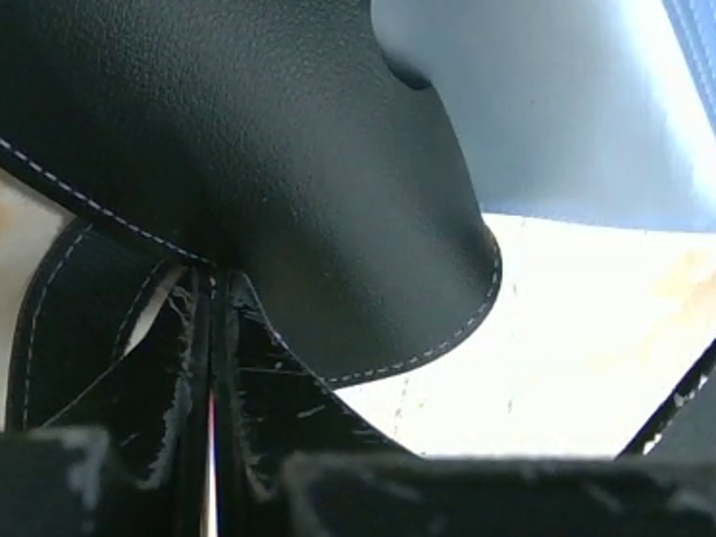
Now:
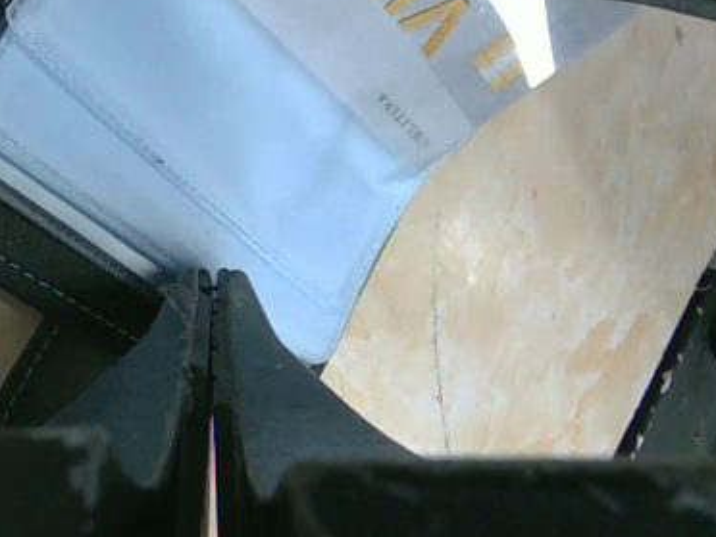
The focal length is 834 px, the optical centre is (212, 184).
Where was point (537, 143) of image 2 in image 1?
hidden
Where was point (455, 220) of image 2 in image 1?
hidden
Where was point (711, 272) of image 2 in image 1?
out of view
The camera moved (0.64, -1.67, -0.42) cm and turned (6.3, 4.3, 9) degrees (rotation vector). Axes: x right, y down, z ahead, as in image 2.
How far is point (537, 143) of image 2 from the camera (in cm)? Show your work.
Match in image 1: hidden, so can't triangulate
Depth ~ 22.7 cm
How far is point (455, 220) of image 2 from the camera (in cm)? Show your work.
Match in image 1: hidden, so can't triangulate
Depth ~ 20.8 cm
